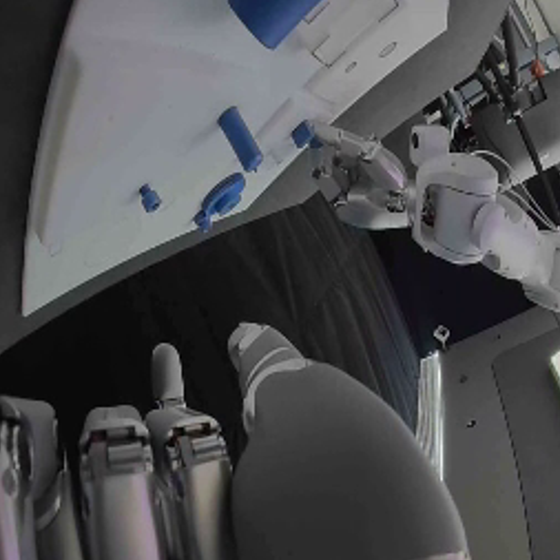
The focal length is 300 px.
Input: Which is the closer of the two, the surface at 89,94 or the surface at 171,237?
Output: the surface at 89,94
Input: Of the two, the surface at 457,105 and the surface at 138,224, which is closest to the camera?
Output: the surface at 138,224
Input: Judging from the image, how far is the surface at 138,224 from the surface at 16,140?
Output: 15.5 cm
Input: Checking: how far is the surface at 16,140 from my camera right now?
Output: 10.6 cm
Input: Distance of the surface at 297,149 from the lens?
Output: 41.3 cm
